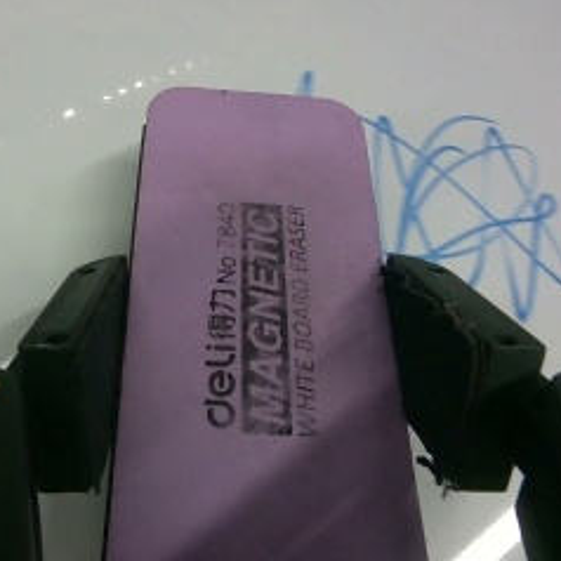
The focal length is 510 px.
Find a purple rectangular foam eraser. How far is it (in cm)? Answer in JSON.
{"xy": [265, 458], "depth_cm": 7.7}
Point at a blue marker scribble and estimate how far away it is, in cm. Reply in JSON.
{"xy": [458, 177], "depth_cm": 15.2}
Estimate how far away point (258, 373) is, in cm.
8.2
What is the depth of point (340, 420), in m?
0.080
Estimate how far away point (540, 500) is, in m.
0.061
